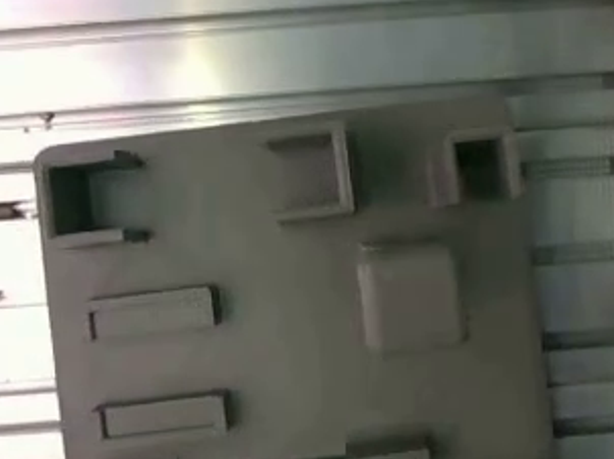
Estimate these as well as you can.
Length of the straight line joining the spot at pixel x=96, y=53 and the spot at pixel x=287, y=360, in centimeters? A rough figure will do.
17 cm
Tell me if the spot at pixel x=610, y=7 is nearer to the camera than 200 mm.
no
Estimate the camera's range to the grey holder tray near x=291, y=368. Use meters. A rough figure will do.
0.36 m
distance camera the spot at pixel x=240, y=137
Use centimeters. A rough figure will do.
36 cm
